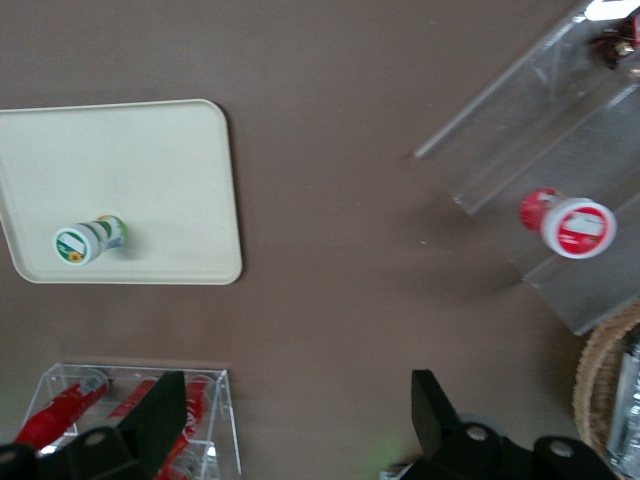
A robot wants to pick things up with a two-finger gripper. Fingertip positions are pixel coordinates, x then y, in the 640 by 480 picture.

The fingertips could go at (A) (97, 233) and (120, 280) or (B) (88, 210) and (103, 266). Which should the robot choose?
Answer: B

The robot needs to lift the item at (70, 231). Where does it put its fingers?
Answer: [[73, 216], [100, 263]]

